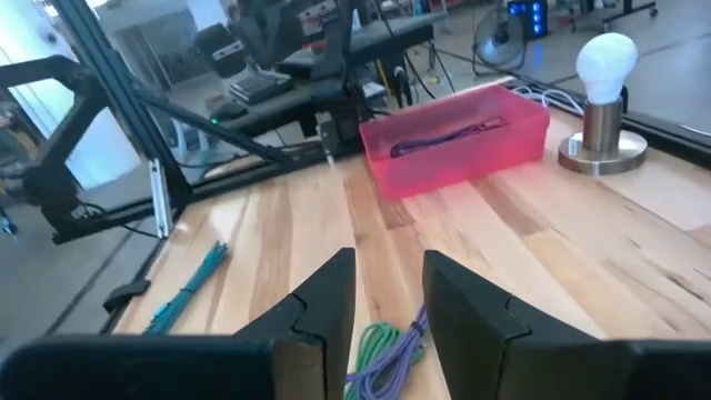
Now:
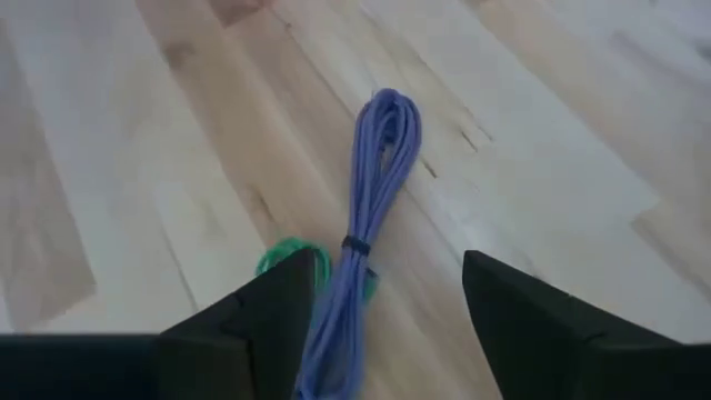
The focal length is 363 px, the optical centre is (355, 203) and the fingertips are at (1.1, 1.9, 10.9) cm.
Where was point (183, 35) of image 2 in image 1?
[366, 231]
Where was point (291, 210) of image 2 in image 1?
[392, 312]
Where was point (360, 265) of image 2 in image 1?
[415, 337]
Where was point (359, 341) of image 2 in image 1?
[403, 374]
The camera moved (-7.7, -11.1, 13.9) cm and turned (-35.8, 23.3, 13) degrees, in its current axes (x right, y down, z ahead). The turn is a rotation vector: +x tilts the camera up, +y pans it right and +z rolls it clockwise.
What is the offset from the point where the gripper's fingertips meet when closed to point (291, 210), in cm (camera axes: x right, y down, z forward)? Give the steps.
In image 1: (392, 312)
Lens distortion: small
With the camera's turn undone = (392, 312) rotated by (35.8, -23.3, -13) degrees = (234, 82)
Shift in y = 82 - 210 = -128 px
Pixels from centre = 82 - 203 = -121 px
Depth = (focal length * move down - pixels from centre * move ahead) / shift = (363 * (-11.1) - (-121) * 13.9) / (-128) = (-4029.3 - (-1681.9)) / (-128) = -2347.4 / (-128) = 18.3 cm
Right of the camera = (x - centre x) * depth / focal length = (291 - 355) * 18.3 / 363 = -3.2 cm
Down from the camera = (y - centre y) * depth / focal length = (210 - 203) * 18.3 / 363 = 0.4 cm
Offset = (right, down, depth) - fingertips = (-3.2, 0.4, 18.3) - (1.1, 1.9, 10.9) = (-4.3, -1.5, 7.4) cm
Between the fingers? no
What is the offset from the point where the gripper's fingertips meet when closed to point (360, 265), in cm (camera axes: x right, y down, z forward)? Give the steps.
In image 1: (415, 337)
Lens distortion: small
With the camera's turn undone = (415, 337) rotated by (35.8, -23.3, -13) degrees = (263, 102)
Shift in y = 102 - 265 = -163 px
Pixels from centre = 102 - 203 = -101 px
Depth = (focal length * move down - pixels from centre * move ahead) / shift = (363 * (-11.1) - (-101) * 13.9) / (-163) = (-4029.3 - (-1403.9)) / (-163) = -2625.4 / (-163) = 16.1 cm
Right of the camera = (x - centre x) * depth / focal length = (360 - 355) * 16.1 / 363 = 0.2 cm
Down from the camera = (y - centre y) * depth / focal length = (265 - 203) * 16.1 / 363 = 2.7 cm
Offset = (right, down, depth) - fingertips = (0.2, 2.7, 16.1) - (1.1, 1.9, 10.9) = (-0.9, 0.8, 5.2) cm
Between the fingers? no
